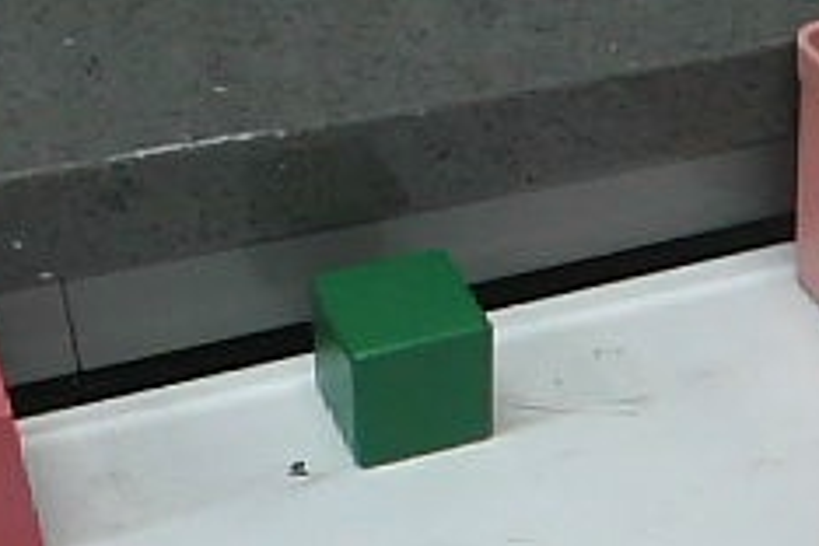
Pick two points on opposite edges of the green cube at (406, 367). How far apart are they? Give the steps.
Actual span: about 6.7 cm
Endpoints: (383, 260), (426, 454)
Span in pixels = sqrt((426 - 383)^2 + (454 - 260)^2) = 199 px
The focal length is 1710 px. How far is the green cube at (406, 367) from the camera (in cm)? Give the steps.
Depth = focal length * actual span / span in pixels = 1710 * 6.7 / 199 = 57.6 cm
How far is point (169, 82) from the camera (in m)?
0.571
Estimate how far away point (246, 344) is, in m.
0.607
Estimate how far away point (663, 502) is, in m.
0.567
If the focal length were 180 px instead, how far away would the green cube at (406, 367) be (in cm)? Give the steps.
Depth = focal length * actual span / span in pixels = 180 * 6.7 / 199 = 6.1 cm
